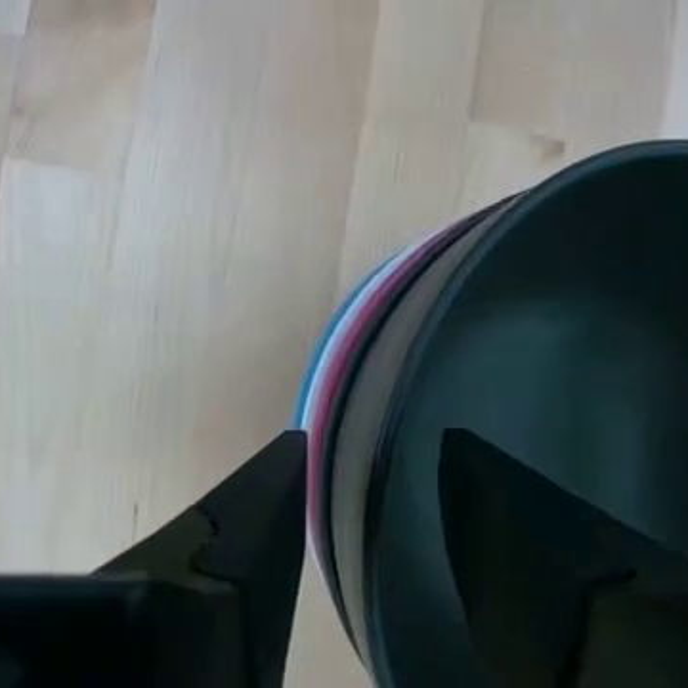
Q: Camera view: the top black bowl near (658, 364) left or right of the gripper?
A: right
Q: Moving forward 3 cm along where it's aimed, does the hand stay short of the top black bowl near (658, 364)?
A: yes
